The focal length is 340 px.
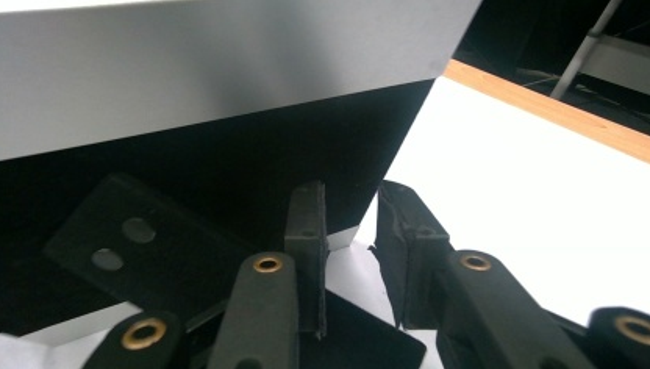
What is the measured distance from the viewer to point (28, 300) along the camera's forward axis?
11.9 cm

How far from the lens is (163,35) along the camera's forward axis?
7.1 centimetres

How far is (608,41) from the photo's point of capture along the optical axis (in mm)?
1274

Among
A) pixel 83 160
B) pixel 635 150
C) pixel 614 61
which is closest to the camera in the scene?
pixel 83 160

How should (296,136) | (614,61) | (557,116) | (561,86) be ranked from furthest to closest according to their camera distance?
1. (561,86)
2. (614,61)
3. (557,116)
4. (296,136)

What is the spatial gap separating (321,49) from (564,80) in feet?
5.549

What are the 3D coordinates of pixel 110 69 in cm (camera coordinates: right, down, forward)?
(-4.6, -2.5, 7.2)

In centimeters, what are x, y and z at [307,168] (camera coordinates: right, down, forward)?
(-0.7, -0.6, 12.7)

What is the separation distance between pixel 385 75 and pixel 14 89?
0.092 meters

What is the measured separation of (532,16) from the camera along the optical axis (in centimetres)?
133.9

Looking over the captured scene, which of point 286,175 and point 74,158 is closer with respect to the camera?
point 74,158

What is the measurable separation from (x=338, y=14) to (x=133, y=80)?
51 millimetres

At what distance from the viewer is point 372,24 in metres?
0.091

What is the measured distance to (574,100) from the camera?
1.527 m

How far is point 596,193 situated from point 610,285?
3.31 inches

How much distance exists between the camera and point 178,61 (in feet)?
0.253

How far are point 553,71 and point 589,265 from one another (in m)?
1.694

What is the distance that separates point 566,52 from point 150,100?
185.6 cm

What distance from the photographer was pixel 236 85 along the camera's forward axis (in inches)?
3.48

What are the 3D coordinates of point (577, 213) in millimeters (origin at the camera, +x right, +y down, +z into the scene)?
(177, 20, 239)

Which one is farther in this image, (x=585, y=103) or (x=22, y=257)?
(x=585, y=103)

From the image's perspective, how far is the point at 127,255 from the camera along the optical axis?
100 mm

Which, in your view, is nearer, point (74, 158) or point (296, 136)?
point (74, 158)
